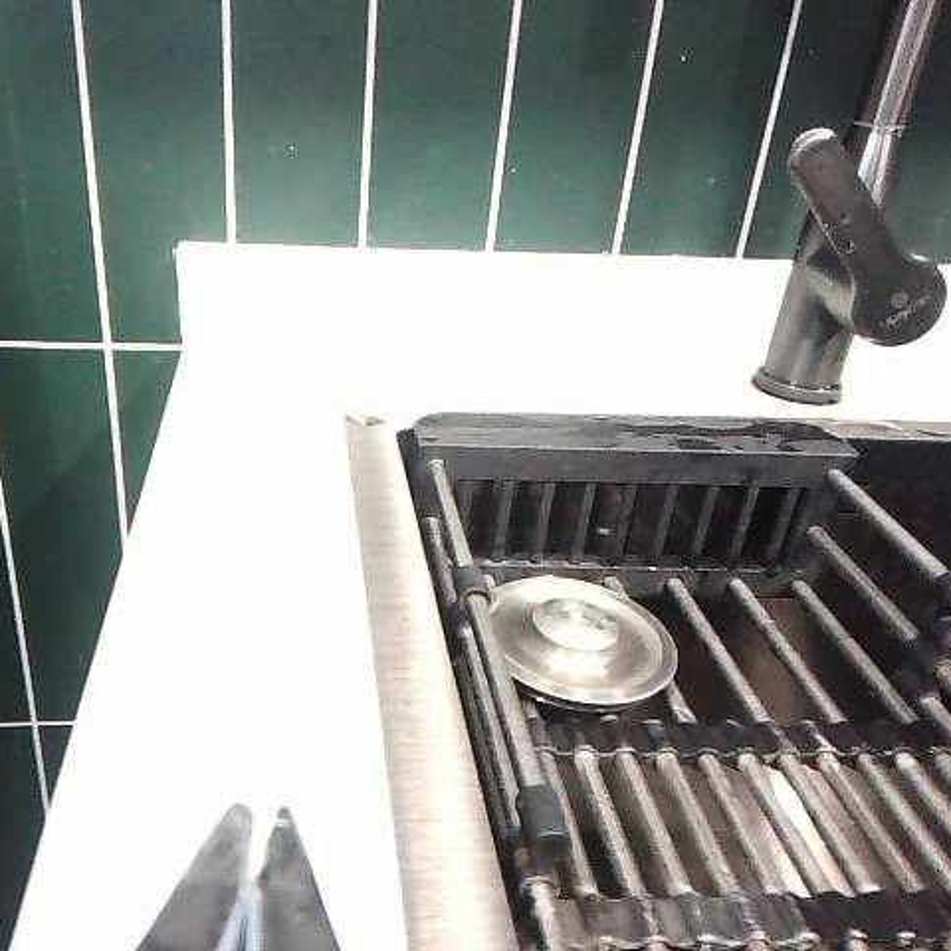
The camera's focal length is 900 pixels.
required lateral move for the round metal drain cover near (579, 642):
right
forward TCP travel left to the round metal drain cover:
23.6 cm
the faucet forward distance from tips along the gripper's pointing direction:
34.6 cm
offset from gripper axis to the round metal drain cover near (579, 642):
right: 10.5 cm / down: 16.7 cm
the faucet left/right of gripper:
right
